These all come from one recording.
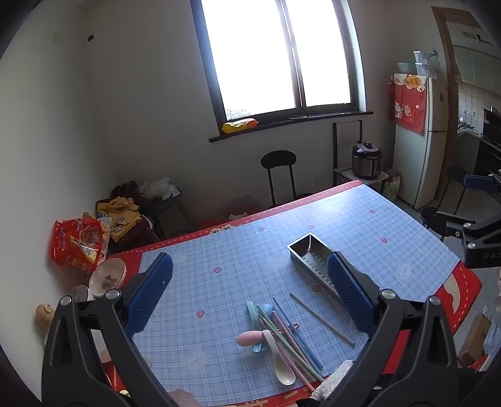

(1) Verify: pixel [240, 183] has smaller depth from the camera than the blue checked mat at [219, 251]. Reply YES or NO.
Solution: NO
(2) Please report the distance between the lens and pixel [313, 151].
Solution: 156.3 cm
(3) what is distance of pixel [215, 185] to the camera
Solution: 145.3 cm
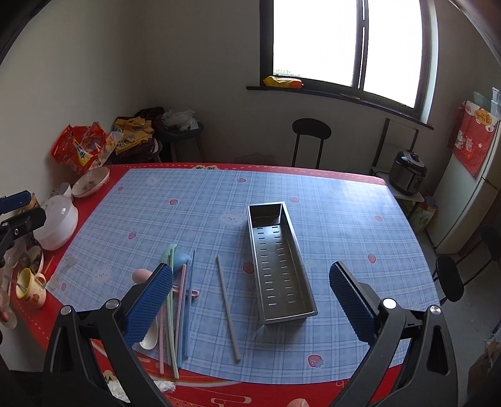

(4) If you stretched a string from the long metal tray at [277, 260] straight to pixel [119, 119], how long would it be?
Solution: 118.2 cm
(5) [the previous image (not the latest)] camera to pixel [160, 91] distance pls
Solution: 104.8 cm
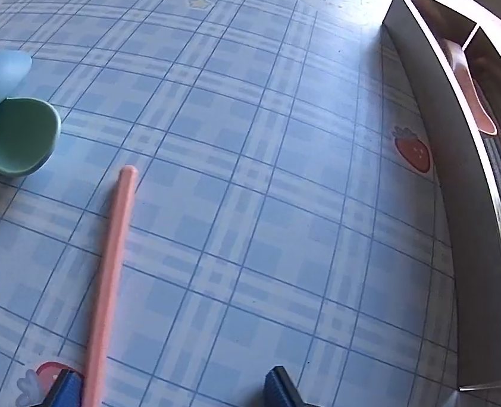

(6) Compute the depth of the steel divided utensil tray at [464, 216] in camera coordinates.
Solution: 16.0 cm
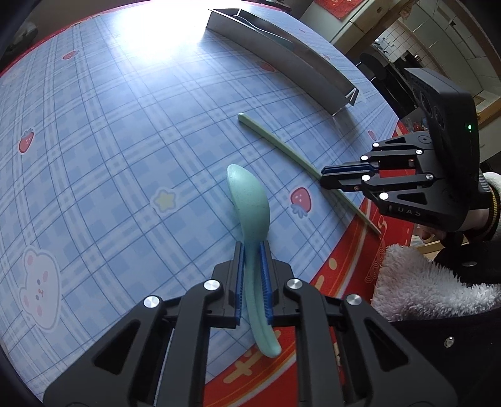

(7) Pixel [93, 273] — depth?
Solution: 9.2 cm
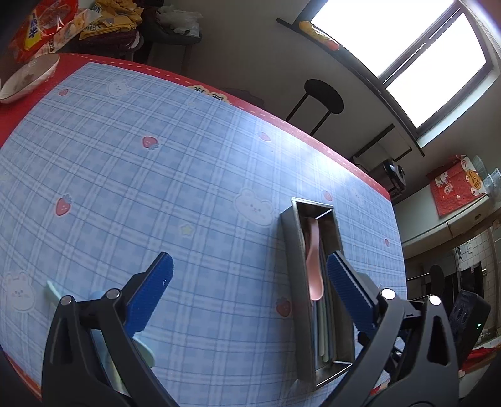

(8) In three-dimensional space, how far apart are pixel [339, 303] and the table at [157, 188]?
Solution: 32.4 cm
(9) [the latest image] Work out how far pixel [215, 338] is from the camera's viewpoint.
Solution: 18.1 cm
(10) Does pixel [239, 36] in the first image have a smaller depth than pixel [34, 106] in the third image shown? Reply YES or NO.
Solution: NO
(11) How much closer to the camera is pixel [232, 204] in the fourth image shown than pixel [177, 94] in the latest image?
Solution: 18.1 cm
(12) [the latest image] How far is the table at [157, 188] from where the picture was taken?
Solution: 23.4 cm
